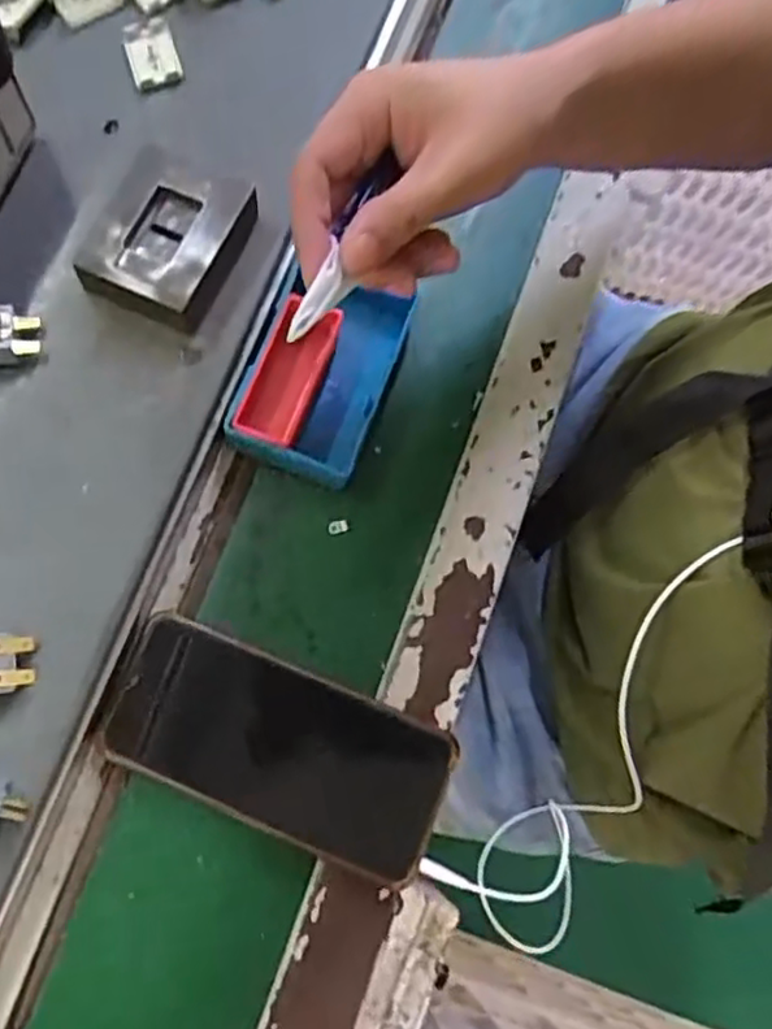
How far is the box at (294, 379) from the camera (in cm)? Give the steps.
Opposite edges: (336, 308), (277, 448)
Real size ≈ 8.2 cm
Apparent size = sqrt((336 - 277)^2 + (448 - 308)^2) = 152 px
Focal length ≈ 800 px
Depth = focal length * real size / apparent size = 800 * 8.2 / 152 = 43.2 cm
